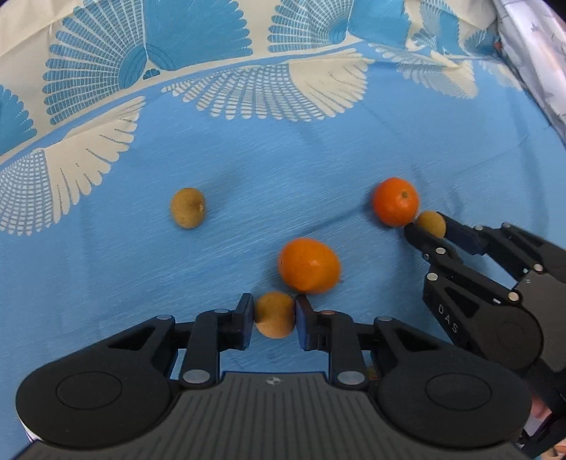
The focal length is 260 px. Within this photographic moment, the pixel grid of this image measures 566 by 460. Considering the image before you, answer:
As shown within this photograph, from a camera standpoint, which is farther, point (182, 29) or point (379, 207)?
point (182, 29)

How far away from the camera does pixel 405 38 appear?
12.72 inches

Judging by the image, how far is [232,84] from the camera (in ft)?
0.833

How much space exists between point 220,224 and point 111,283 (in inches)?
3.78

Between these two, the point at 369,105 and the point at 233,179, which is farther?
the point at 369,105

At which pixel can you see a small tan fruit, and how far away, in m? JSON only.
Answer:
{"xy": [274, 315], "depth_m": 0.137}

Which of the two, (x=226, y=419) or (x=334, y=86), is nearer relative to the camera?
(x=226, y=419)

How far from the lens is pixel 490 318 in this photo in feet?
0.332

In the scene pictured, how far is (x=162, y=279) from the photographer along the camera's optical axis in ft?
0.562

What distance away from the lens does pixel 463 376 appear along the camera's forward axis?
0.050 metres

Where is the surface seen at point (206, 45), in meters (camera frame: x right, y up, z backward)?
(-0.087, 0.239, -0.257)

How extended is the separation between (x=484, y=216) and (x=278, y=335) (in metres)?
0.230

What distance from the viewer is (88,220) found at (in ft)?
0.619

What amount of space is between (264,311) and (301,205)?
0.092m

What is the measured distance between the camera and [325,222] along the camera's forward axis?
19.3 cm

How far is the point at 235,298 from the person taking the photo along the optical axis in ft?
0.551

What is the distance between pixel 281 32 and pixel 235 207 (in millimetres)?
270

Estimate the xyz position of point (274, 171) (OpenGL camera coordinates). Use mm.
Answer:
(-1, 53, -211)
